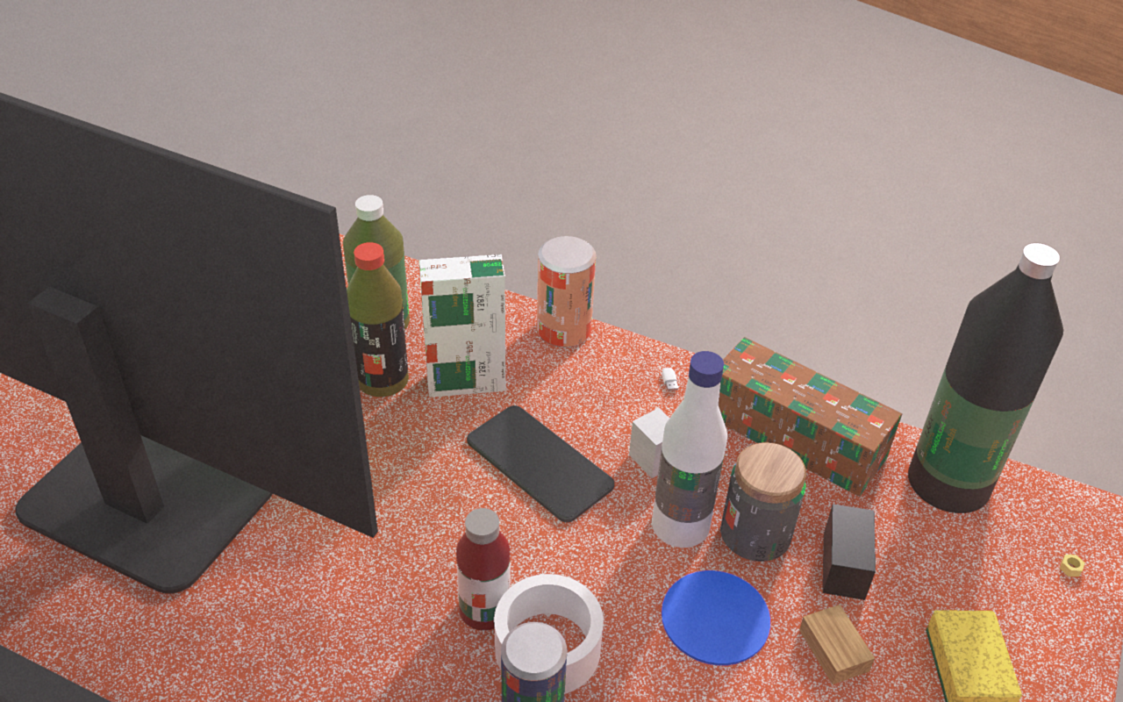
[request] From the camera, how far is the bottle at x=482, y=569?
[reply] 1.01 meters.
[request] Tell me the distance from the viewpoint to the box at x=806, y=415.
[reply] 1.19 meters.
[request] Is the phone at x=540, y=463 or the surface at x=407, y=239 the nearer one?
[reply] The phone at x=540, y=463.
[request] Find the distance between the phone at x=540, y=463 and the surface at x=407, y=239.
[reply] 1.37 meters.
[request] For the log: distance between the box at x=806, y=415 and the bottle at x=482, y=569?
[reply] 0.39 meters.
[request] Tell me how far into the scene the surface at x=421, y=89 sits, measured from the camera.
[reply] 2.96 meters.
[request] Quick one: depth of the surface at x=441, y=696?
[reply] 1.03 meters.
